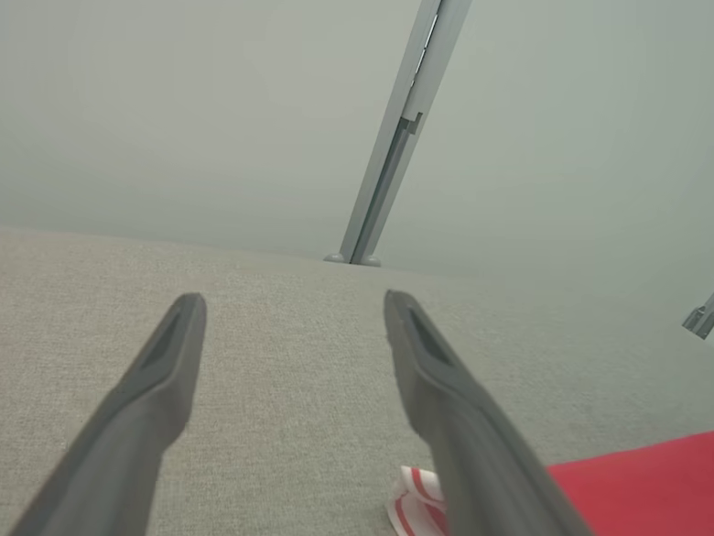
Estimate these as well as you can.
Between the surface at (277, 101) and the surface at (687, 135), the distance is 0.778 m.
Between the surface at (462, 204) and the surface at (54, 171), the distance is 0.655 m.
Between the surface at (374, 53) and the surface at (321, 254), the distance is 0.323 m.
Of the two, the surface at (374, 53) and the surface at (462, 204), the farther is the surface at (462, 204).
